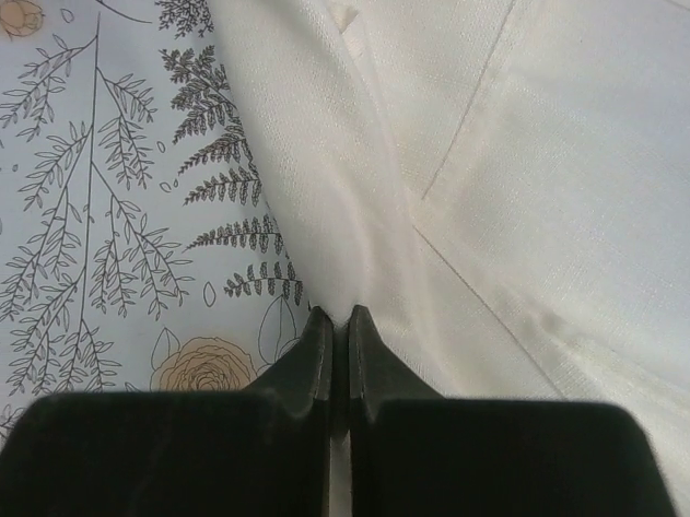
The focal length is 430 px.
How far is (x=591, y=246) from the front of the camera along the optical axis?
0.537 ft

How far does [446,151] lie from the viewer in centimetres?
16.9

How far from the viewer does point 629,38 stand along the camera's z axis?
173 mm

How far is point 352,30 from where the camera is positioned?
16.8 cm

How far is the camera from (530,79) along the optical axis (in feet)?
0.564

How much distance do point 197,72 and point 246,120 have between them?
37mm

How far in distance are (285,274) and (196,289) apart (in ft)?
0.114

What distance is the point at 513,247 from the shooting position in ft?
0.538

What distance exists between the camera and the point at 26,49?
0.583ft

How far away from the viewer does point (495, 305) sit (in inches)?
6.30

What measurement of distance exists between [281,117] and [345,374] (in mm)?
99

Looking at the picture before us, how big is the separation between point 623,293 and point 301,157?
131 millimetres

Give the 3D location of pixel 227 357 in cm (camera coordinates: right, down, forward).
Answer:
(-4.4, 3.7, 16.1)

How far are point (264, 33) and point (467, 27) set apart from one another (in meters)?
0.083

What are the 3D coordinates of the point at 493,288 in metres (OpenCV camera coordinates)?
(0.056, 0.011, 0.161)

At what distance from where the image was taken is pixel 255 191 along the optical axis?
16.8cm

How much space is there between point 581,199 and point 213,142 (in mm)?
146

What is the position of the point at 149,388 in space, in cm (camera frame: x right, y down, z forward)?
(-7.6, 5.0, 16.5)
